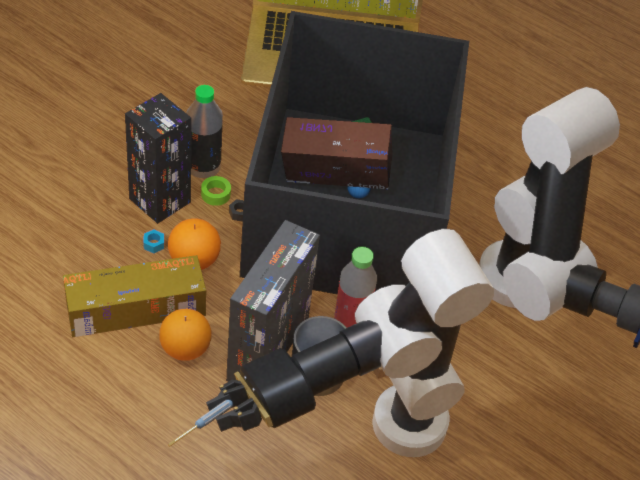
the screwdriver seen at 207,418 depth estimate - 1.51 metres
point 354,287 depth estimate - 1.77 metres
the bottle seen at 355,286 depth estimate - 1.77 metres
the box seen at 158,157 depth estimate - 1.86 metres
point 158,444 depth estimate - 1.72 metres
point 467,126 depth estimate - 2.18 metres
